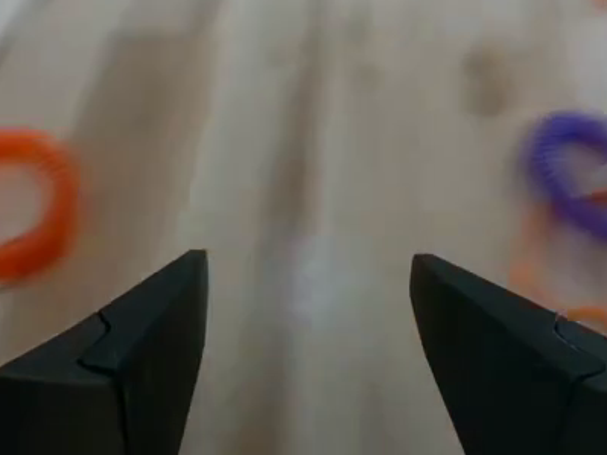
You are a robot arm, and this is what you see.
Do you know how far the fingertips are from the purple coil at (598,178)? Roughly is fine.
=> 122 mm
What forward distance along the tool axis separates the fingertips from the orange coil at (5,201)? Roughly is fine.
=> 52 mm
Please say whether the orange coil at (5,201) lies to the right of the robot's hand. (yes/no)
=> no
